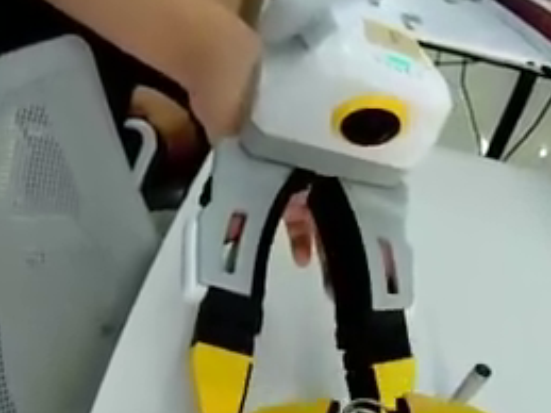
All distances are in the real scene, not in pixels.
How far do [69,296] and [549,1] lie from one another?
72.2 cm

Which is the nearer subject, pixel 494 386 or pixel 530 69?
pixel 494 386

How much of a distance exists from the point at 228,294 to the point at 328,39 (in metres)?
0.100

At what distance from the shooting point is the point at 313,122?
0.536 ft

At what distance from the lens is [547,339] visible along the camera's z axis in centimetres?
32.1

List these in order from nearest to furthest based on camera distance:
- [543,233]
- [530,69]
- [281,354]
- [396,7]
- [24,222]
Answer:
[24,222]
[281,354]
[543,233]
[530,69]
[396,7]

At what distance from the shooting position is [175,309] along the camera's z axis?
0.306 m

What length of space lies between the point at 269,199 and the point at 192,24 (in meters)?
0.115

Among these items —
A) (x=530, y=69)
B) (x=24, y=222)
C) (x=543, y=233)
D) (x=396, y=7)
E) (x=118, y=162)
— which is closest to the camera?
(x=24, y=222)

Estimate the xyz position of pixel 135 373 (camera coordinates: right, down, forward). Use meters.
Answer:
(-0.091, 0.103, 0.260)

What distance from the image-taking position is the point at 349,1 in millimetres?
155

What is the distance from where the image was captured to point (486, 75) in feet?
11.167

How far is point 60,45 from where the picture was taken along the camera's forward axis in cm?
25.1

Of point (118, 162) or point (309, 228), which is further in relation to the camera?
point (118, 162)

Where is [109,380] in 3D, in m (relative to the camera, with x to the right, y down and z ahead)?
(-0.106, 0.106, 0.253)

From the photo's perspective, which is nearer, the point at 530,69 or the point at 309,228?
the point at 309,228

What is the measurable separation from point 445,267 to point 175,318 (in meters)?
0.239

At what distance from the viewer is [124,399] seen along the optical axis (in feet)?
0.801

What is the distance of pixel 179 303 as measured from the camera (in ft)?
1.020

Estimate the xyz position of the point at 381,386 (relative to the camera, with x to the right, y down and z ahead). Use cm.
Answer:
(4.2, 7.4, 17.1)

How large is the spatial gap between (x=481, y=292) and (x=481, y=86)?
334.5 centimetres

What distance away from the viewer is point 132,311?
0.298 m

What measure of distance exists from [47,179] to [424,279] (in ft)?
0.985
